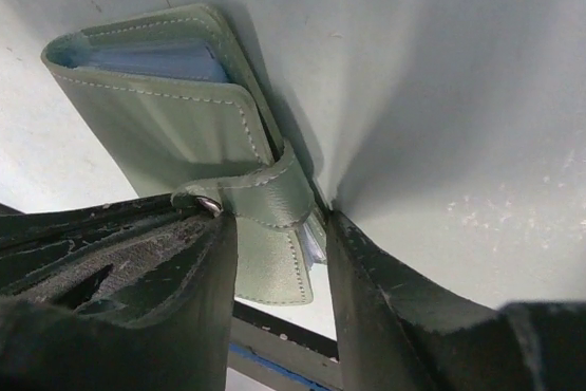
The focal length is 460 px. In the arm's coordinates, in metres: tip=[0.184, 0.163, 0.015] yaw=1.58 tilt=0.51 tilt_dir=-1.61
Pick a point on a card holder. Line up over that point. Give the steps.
Card holder: at (185, 130)
Going straight down, the gripper lands at: (281, 219)
Gap right in the picture: about -0.025 m
Gap up in the picture: about 0.037 m
Picture right, in the arm's axes = (cos(yaw), sin(yaw)) = (cos(1.58), sin(1.58)) = (-0.009, 1.000)
Picture up, in the arm's axes = (-sin(yaw), cos(yaw)) = (-1.000, -0.009)
Move = gap right * picture right + gap up * picture up = -0.025 * (-0.009, 1.000) + 0.037 * (-1.000, -0.009) = (-0.037, -0.025) m
Target = tip + move = (0.184, 0.163) + (-0.037, -0.025) = (0.147, 0.138) m
Distance to move = sqrt((-0.037)^2 + (-0.025)^2) = 0.045 m
Lined up to begin with (within 0.02 m)? 0.045 >= 0.02, so no
